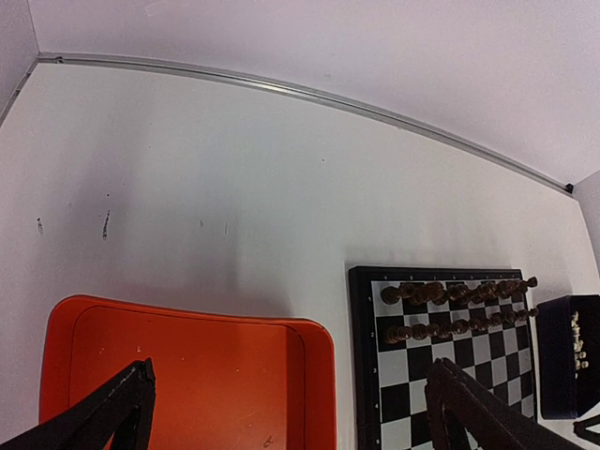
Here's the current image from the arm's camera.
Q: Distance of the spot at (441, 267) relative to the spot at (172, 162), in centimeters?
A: 30.4 centimeters.
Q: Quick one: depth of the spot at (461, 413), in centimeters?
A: 6.9 centimeters.
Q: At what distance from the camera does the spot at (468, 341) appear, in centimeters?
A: 28.7 centimeters.
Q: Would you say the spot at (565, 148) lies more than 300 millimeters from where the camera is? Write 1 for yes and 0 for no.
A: 1
